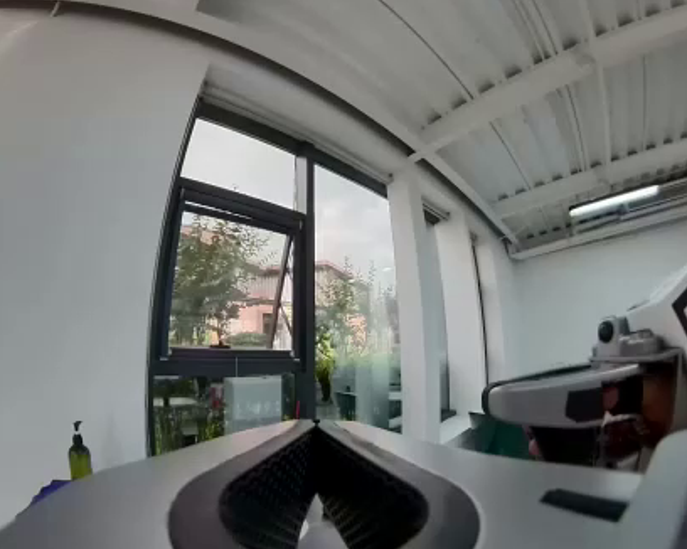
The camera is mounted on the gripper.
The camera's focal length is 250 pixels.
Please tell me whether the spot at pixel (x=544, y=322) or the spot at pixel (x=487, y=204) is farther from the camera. It's the spot at pixel (x=544, y=322).
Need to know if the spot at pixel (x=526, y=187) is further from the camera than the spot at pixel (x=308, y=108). Yes.
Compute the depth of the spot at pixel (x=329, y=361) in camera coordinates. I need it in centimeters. Maybe 157 centimetres.
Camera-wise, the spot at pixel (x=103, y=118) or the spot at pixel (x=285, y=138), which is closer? It looks like the spot at pixel (x=103, y=118) is nearer.
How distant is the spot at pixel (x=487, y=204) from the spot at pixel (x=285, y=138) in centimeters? It comes to 239 centimetres.
